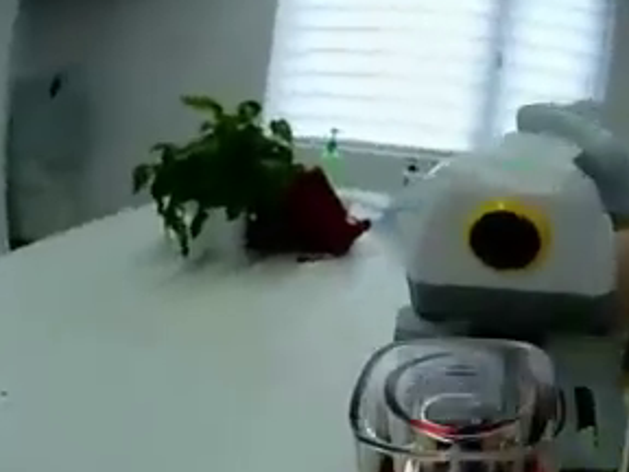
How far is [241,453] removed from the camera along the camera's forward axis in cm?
43.4

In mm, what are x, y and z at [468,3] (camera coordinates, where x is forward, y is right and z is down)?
(2106, 711, -1230)

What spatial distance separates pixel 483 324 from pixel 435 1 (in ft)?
7.899

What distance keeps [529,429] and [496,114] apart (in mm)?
2384

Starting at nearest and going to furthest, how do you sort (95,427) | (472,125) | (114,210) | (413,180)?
(95,427), (413,180), (472,125), (114,210)

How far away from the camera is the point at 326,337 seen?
0.684 m

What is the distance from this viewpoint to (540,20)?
200.7 centimetres

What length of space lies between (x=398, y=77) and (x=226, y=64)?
991mm

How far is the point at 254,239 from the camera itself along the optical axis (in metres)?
1.123

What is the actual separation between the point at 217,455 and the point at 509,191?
410 millimetres

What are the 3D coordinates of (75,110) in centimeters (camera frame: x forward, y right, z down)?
(287.4, -173.8, -87.7)

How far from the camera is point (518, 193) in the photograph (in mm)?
132

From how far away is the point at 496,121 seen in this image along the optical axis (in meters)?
2.199

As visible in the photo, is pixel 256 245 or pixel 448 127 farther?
pixel 448 127

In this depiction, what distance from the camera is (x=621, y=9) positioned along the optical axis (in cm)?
180.4

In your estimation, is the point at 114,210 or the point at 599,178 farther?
the point at 114,210

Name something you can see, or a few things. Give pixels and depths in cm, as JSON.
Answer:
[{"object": "white table", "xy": [75, 411], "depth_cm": 48.0}, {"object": "potted plant", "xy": [217, 171], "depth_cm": 92.7}]

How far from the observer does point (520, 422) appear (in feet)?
0.242
